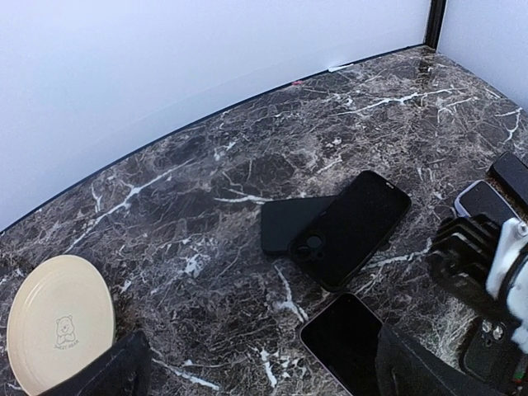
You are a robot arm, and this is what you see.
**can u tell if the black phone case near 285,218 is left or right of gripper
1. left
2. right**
2. right

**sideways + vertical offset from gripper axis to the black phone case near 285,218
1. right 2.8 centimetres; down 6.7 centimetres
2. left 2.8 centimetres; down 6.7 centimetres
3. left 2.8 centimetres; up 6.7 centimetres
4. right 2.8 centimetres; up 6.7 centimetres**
1. right 2.8 centimetres; down 6.7 centimetres

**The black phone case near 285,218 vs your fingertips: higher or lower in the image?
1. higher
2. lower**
1. higher

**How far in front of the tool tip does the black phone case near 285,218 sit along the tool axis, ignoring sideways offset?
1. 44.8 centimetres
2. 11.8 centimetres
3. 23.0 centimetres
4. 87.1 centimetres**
3. 23.0 centimetres

